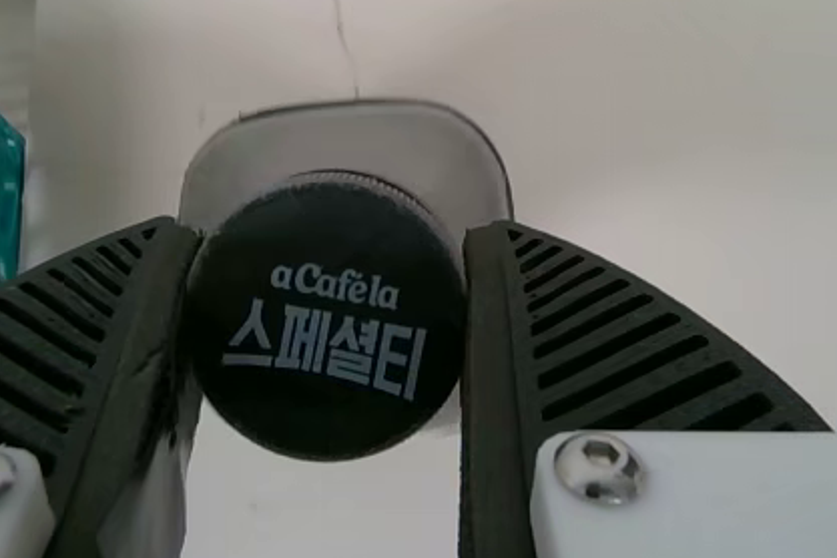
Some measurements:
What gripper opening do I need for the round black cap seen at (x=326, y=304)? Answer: roughly 3.8 cm
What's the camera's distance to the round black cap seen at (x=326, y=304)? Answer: The round black cap seen at (x=326, y=304) sits about 10.4 cm away.
